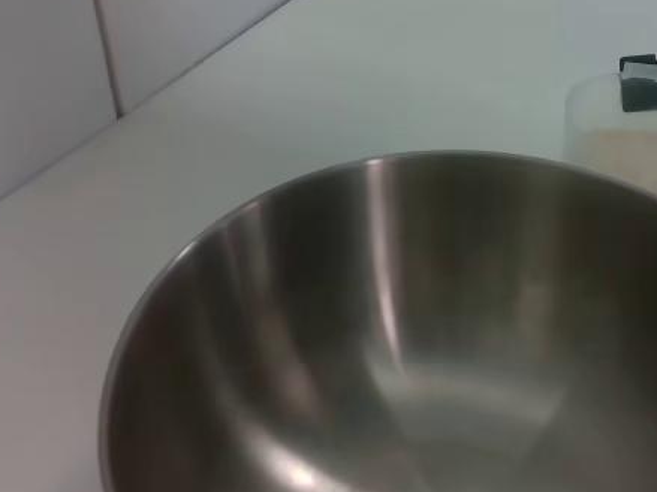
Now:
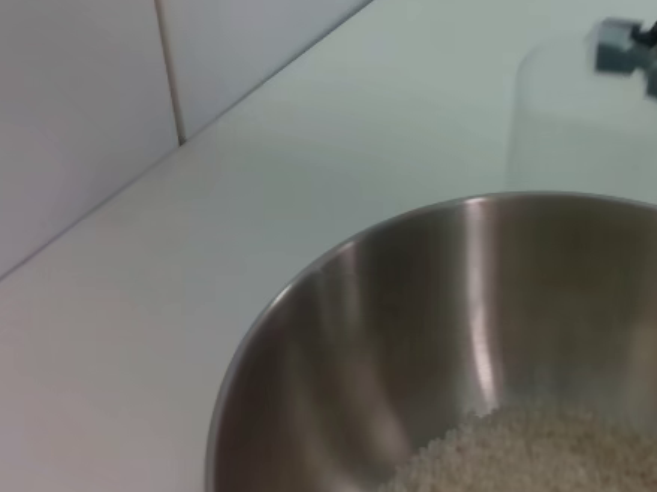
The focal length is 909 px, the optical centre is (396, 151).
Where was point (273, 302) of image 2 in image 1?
[176, 259]
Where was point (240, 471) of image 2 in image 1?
[137, 414]
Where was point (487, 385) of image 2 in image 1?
[393, 341]
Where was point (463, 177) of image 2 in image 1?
[392, 149]
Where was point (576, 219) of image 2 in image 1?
[477, 182]
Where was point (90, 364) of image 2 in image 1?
[18, 326]
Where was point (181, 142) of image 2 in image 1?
[119, 116]
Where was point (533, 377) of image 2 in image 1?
[439, 334]
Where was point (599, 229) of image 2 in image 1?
[498, 192]
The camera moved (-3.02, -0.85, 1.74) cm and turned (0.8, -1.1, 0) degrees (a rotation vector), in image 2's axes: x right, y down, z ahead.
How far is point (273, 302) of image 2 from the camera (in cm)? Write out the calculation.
In image 1: (176, 259)
Lens distortion: small
Without the rotation = (176, 259) rotated by (-0.8, 1.1, 0) degrees = (194, 271)
Disparity in x = 194 - 273 = -79 px
Pixels from centre = 194 - 396 = -202 px
Depth = (focal length * move right - pixels from centre * move ahead) / disparity = (909 * (-3.02) - (-202) * 1.74) / (-79) = (-2745.18 - (-351.48)) / (-79) = -2393.7 / (-79) = 30.3 cm
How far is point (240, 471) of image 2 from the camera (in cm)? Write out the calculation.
In image 1: (137, 414)
Lens distortion: small
Without the rotation = (137, 414) rotated by (-0.8, 1.1, 0) degrees = (155, 426)
Disparity in x = 155 - 240 = -85 px
Pixels from centre = 155 - 396 = -241 px
Depth = (focal length * move right - pixels from centre * move ahead) / disparity = (909 * (-3.02) - (-241) * 1.74) / (-85) = (-2745.18 - (-419.34)) / (-85) = -2325.84 / (-85) = 27.4 cm
